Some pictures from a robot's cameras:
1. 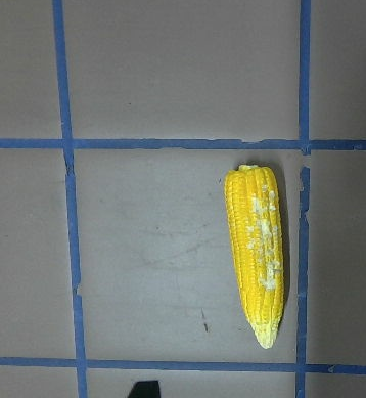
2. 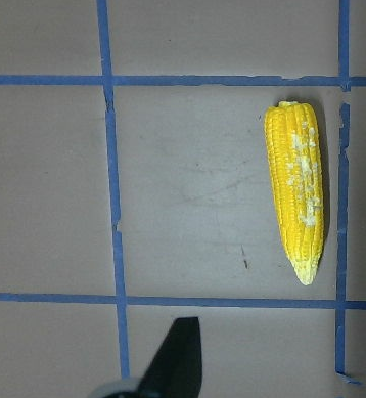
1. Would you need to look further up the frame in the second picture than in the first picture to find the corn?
Yes.
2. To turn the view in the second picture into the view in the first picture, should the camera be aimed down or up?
Up.
